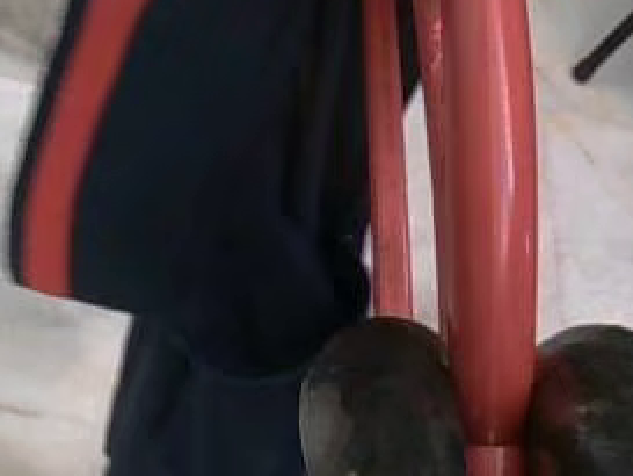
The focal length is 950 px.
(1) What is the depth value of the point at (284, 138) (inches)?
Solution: 10.0 inches
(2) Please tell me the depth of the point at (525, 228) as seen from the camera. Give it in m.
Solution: 0.083 metres
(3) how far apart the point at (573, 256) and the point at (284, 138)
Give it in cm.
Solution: 83.2 centimetres
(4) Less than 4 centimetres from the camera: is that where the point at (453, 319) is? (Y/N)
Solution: N
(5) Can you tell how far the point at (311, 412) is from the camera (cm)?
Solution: 8.4 centimetres
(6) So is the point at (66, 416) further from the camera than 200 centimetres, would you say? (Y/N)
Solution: N
